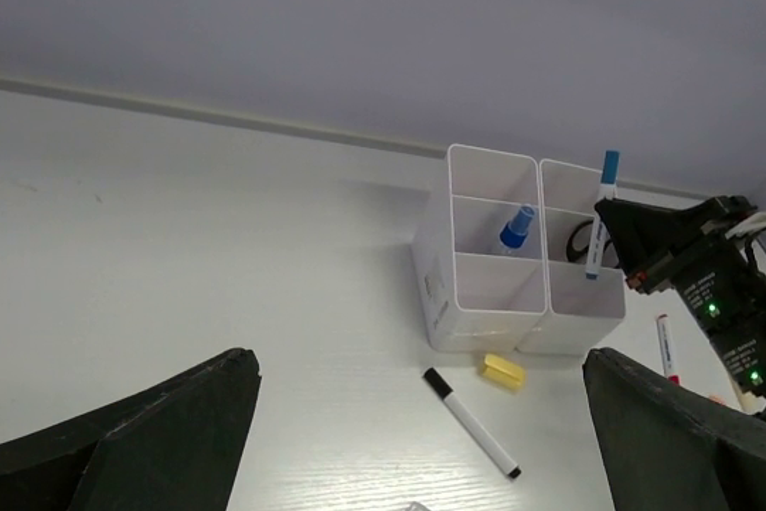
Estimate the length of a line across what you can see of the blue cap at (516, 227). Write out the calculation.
Real size ≈ 4.2 cm
Opposite edges: (508, 247), (526, 205)
Apparent size = sqrt((526 - 508)^2 + (247 - 205)^2) = 46 px
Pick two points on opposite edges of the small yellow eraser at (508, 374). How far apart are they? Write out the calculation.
Real size ≈ 4.2 cm
Opposite edges: (483, 363), (523, 381)
Apparent size = sqrt((523 - 483)^2 + (381 - 363)^2) = 44 px
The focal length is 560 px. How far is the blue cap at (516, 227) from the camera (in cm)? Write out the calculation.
Depth = focal length * real size / apparent size = 560 * 4.2 / 46 = 51.1 cm
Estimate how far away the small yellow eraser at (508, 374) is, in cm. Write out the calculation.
Depth = focal length * real size / apparent size = 560 * 4.2 / 44 = 53.5 cm
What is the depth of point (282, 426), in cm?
43.0
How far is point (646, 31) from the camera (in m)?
0.68
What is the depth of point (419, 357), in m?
0.52
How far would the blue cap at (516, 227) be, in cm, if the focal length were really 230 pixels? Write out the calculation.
Depth = focal length * real size / apparent size = 230 * 4.2 / 46 = 21.0 cm
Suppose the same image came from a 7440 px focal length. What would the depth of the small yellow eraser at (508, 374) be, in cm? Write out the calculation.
Depth = focal length * real size / apparent size = 7440 * 4.2 / 44 = 710.2 cm
